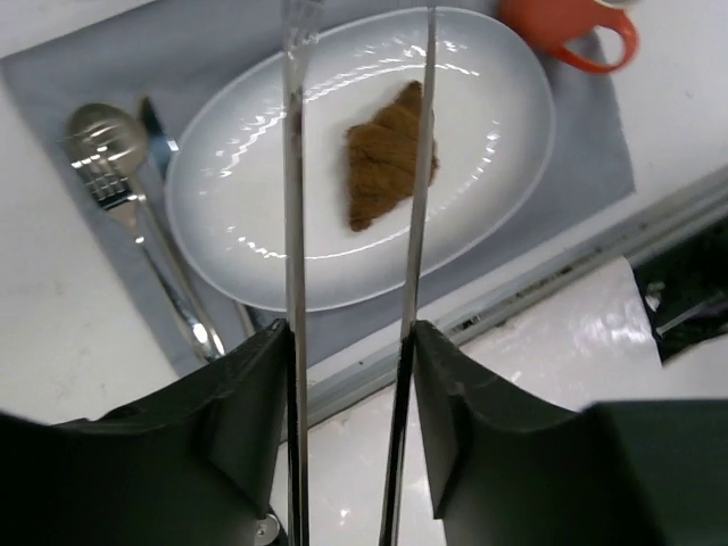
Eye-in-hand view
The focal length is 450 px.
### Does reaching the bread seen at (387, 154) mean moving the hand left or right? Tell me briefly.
right

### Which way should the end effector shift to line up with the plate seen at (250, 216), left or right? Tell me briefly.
I'd say left.

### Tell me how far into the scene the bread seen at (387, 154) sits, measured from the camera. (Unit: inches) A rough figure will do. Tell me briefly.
Around 13 inches.

